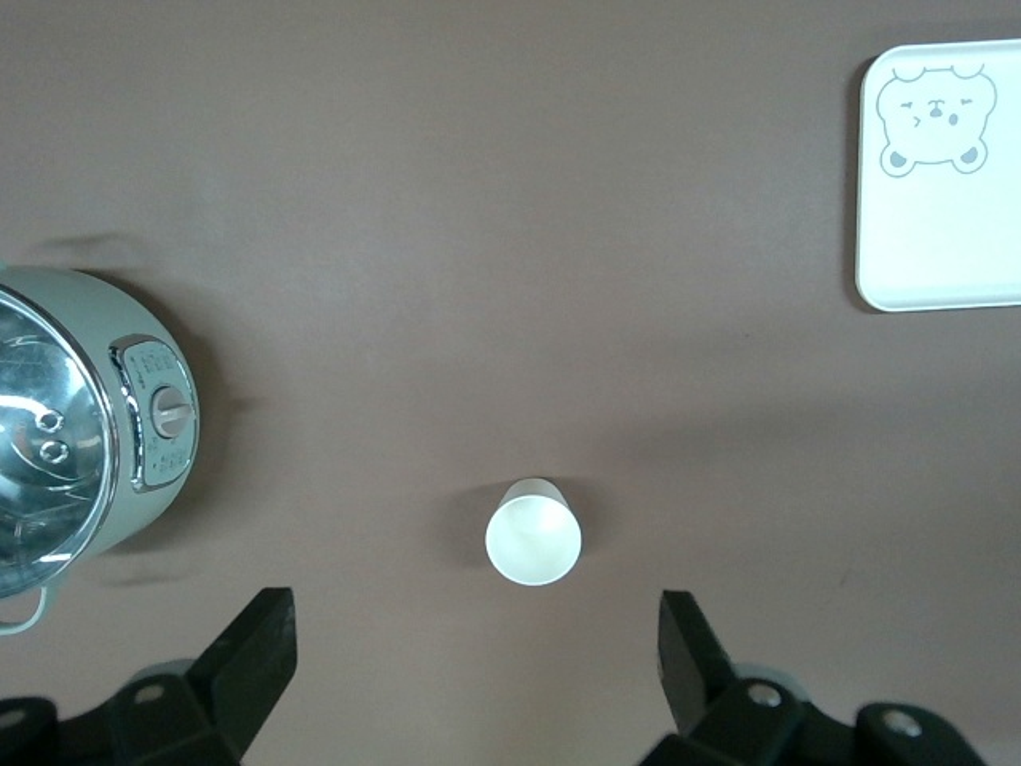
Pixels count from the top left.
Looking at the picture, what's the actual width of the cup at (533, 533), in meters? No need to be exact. 0.08m
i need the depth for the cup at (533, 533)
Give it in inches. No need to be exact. 19in
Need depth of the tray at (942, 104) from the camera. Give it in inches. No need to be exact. 21in
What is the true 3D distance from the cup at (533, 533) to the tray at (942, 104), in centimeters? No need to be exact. 51cm
